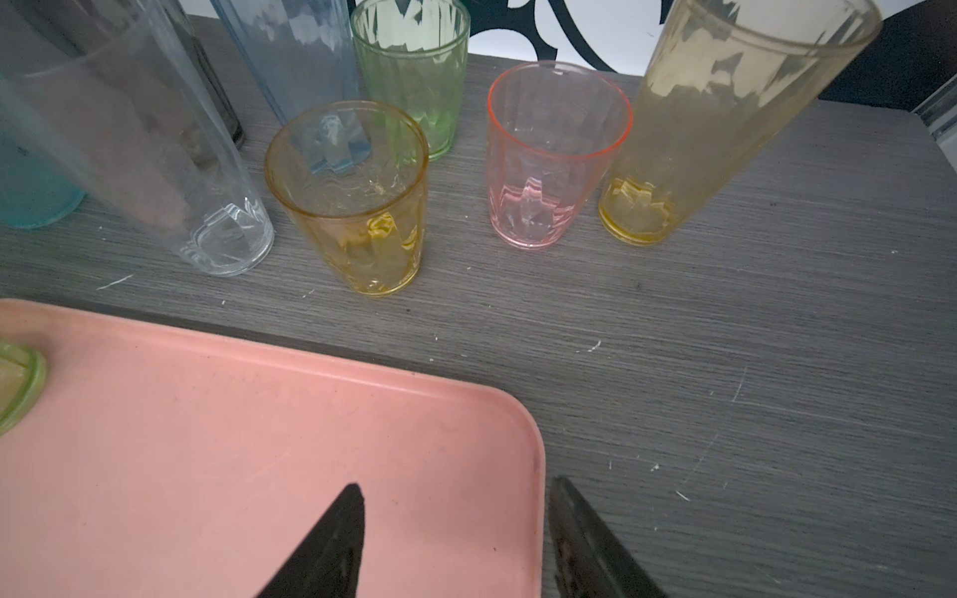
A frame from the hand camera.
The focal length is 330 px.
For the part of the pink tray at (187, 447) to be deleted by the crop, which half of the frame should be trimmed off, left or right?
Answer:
Left
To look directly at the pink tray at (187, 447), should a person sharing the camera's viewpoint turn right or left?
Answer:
Left
